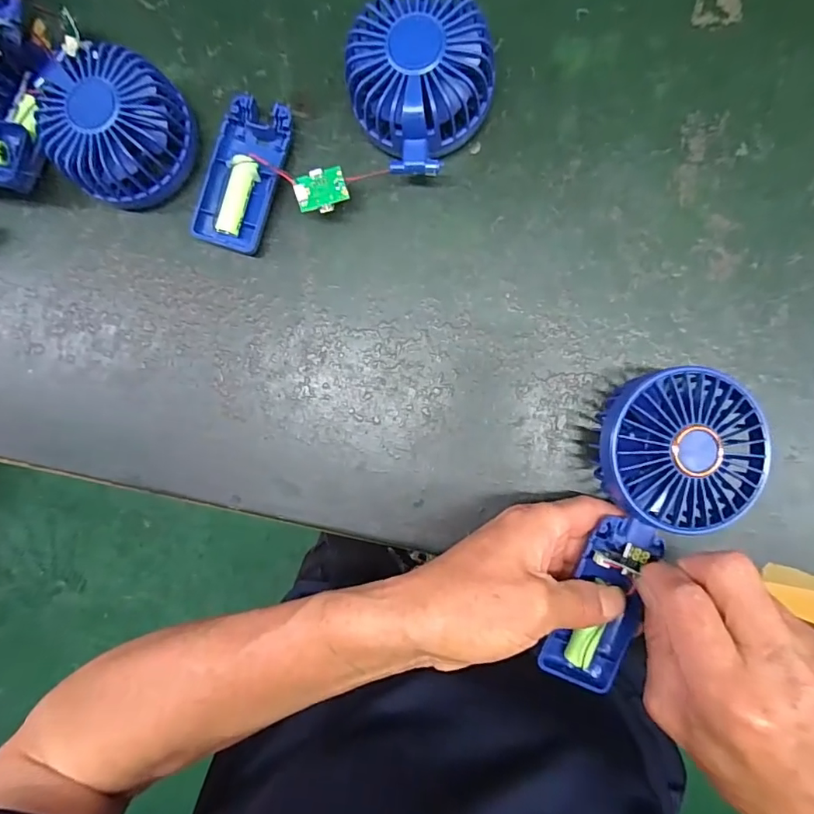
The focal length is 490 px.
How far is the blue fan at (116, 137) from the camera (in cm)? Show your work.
Endpoints: (116, 44), (117, 208)
Physical size ≈ 10.3 cm
Apparent size = √((117 - 116)² + (208 - 44)²) = 164 px
Depth = focal length × physical size / apparent size = 490 × 10.3 / 164 = 30.8 cm
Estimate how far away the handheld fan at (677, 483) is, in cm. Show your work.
Endpoints: (687, 366), (605, 693)
Physical size ≈ 18.6 cm
Apparent size = √((687 - 605)² + (693 - 366)²) = 337 px
Depth = focal length × physical size / apparent size = 490 × 18.6 / 337 = 27.0 cm
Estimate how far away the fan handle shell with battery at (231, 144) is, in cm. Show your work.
Endpoints: (278, 103), (231, 250)
Physical size ≈ 10.0 cm
Apparent size = √((278 - 231)² + (250 - 103)²) = 154 px
Depth = focal length × physical size / apparent size = 490 × 10.0 / 154 = 31.8 cm
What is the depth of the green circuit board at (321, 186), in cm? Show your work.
Endpoints: (295, 197), (346, 183)
Physical size ≈ 3.2 cm
Apparent size = √((346 - 295)² + (197 - 183)²) = 53 px
Depth = focal length × physical size / apparent size = 490 × 3.2 / 53 = 29.6 cm
